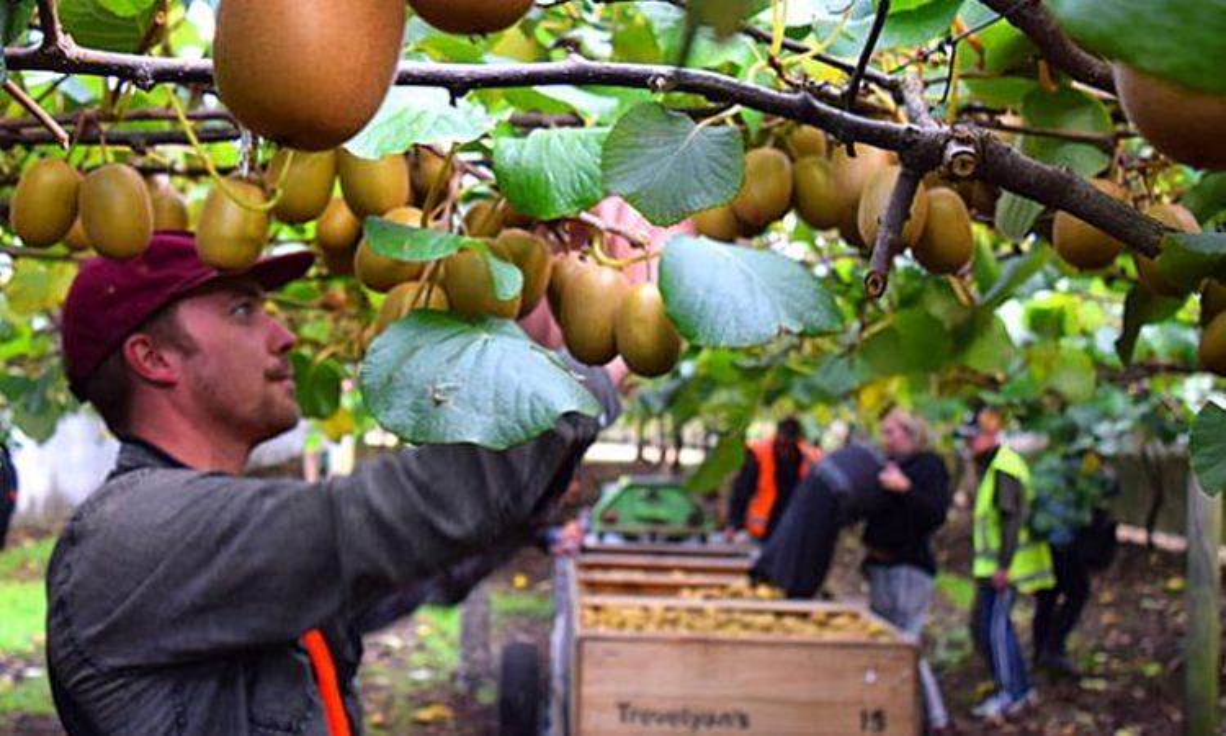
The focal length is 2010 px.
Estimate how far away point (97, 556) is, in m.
1.66
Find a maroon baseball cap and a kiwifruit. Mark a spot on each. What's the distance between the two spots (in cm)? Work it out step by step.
Maroon baseball cap: at (143, 296), depth ~ 179.1 cm
Kiwifruit: at (592, 313), depth ~ 151.1 cm
Difference in the image plane ~ 40.5 cm
Depth difference = 179.1 - 151.1 = 28.0 cm
Total distance = sqrt(difference in the image plane**2 + depth difference**2) = sqrt(40.5**2 + 28.0**2) = 49.2 cm
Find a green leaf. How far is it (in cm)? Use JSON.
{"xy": [466, 381], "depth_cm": 139.7}
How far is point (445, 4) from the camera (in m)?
1.20
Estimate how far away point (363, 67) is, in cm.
121.0
